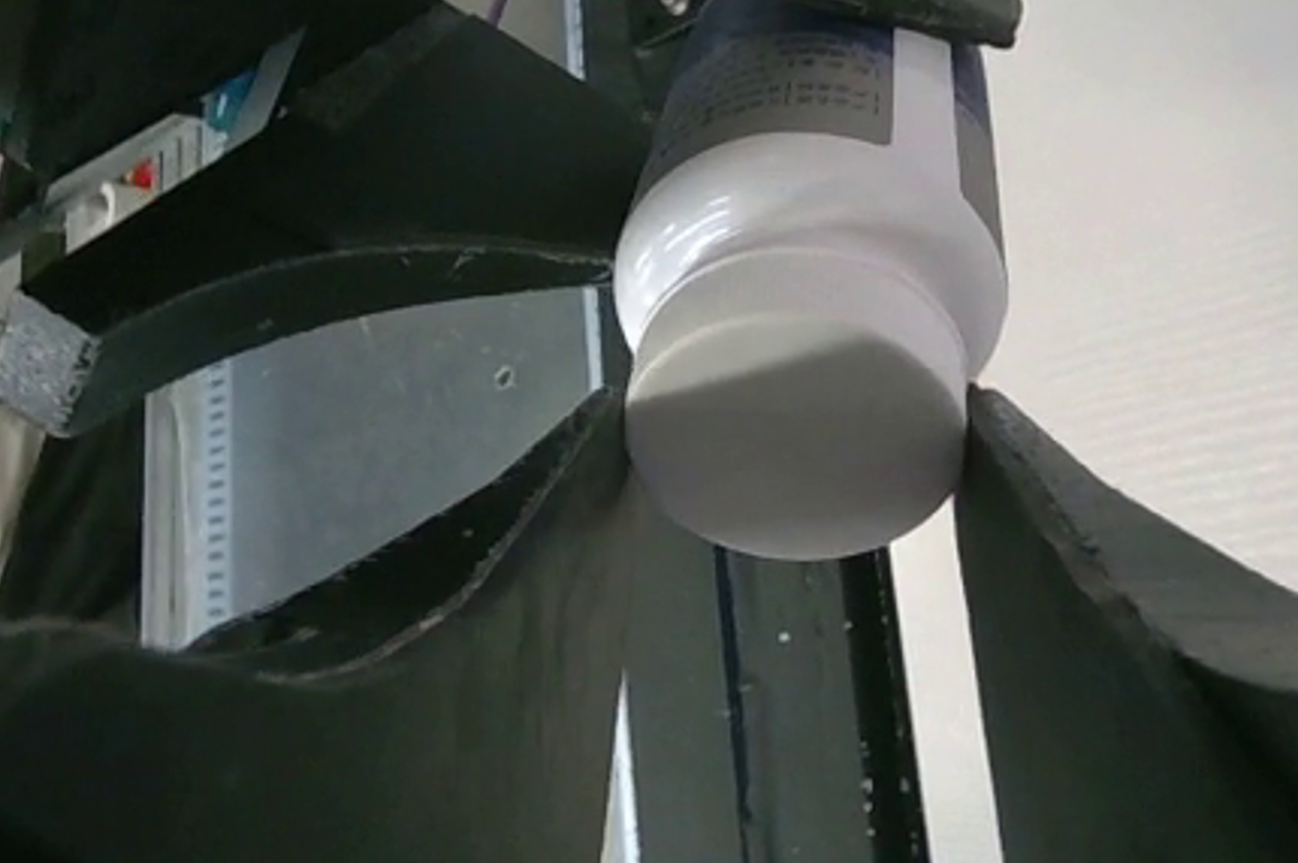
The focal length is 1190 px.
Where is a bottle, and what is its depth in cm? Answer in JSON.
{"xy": [810, 279], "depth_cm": 12.5}
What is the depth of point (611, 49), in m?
0.55
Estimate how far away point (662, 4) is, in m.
0.53
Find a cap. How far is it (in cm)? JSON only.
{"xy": [798, 399], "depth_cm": 12.6}
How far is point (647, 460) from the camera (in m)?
0.13
